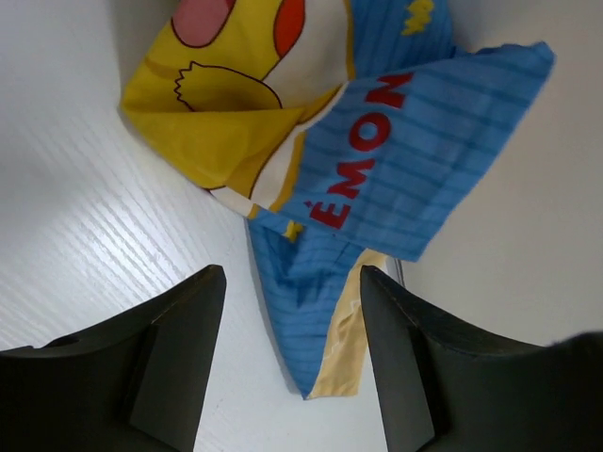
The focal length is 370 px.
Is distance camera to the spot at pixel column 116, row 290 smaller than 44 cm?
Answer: yes
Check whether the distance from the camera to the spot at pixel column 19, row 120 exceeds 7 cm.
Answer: yes
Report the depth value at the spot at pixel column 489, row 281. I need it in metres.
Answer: 0.415 m
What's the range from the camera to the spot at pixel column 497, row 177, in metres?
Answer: 0.328 m
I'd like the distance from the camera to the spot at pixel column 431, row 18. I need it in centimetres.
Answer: 23.5 cm
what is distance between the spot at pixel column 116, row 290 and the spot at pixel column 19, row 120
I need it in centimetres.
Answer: 9.3 cm
